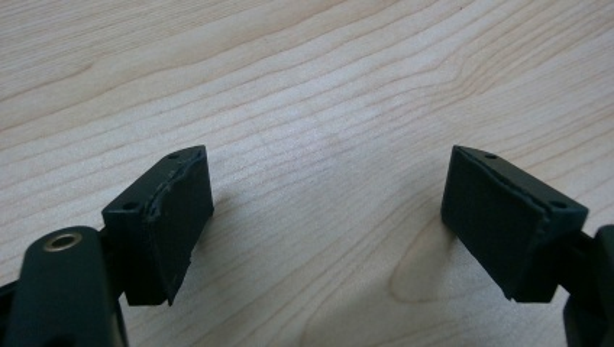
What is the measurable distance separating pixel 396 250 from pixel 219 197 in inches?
2.36

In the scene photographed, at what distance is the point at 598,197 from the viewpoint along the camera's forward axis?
0.350 ft

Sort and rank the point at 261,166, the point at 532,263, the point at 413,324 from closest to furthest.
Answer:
the point at 532,263 → the point at 413,324 → the point at 261,166

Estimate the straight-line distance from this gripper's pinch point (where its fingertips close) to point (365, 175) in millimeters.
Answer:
16

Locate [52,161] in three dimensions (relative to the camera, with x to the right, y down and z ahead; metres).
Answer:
(-0.090, -0.004, 0.110)

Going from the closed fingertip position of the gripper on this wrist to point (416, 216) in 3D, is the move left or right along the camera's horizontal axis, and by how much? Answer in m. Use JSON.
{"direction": "right", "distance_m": 0.031}

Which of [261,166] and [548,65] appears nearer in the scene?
[261,166]

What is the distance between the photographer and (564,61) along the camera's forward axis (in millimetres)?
132

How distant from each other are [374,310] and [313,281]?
0.019 meters

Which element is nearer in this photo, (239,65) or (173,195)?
(173,195)

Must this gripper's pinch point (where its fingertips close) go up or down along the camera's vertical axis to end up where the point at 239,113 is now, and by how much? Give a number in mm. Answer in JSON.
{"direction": "up", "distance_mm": 18}

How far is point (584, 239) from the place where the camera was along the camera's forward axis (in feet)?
0.200

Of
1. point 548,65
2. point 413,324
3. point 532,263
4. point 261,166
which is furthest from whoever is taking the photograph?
point 548,65

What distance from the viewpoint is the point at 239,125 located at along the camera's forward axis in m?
0.117

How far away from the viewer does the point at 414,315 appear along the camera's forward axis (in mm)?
91

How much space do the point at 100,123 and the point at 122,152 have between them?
1.6cm

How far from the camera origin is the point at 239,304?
92 mm

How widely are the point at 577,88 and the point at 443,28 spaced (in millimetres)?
59

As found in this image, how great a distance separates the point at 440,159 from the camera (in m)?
0.112

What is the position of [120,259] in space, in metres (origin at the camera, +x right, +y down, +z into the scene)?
(-0.038, 0.017, 0.063)

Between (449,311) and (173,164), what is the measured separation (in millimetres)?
87

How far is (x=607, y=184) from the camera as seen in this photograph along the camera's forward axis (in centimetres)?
10.9

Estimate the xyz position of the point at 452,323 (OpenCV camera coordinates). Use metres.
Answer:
(0.042, 0.043, 0.090)

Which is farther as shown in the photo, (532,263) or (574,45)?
(574,45)

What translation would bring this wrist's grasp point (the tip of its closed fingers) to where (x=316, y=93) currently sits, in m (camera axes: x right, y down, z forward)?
(-0.001, -0.027, 0.016)

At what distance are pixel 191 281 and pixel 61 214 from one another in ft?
0.164

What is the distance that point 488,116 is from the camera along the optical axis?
12.0 centimetres
